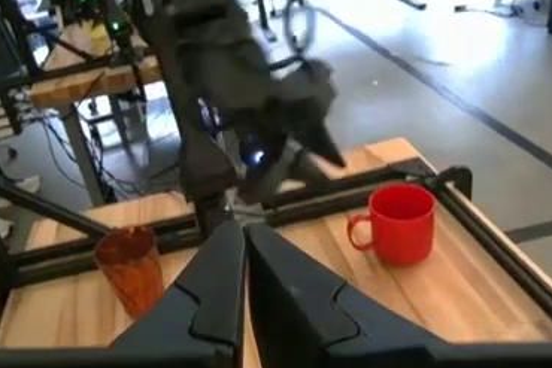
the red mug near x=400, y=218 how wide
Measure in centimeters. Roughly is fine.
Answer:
Around 13 cm, I'd say.
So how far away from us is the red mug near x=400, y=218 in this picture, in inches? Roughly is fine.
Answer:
Close to 28 in.
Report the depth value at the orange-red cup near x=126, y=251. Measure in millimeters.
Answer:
That's 714 mm.
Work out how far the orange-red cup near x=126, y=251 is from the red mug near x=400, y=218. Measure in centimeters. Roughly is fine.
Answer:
Somewhere around 40 cm.
